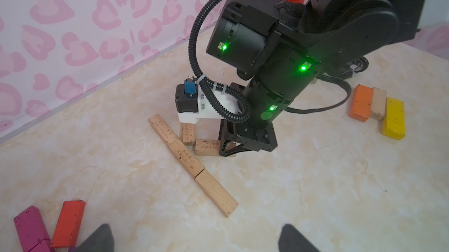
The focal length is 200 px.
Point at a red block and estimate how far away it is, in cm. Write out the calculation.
Location: (69, 227)
Opposite edges: (58, 221), (80, 227)
Size in the image = √((80 − 58)² + (227 − 221)²) = 23 px
Real size ≈ 3.3 cm
Distance from the camera = focal length × real size ÷ size in the image = 200 × 3.3 ÷ 23 = 28.7 cm
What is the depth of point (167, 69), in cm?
50.9
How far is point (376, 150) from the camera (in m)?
0.358
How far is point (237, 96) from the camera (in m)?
0.243
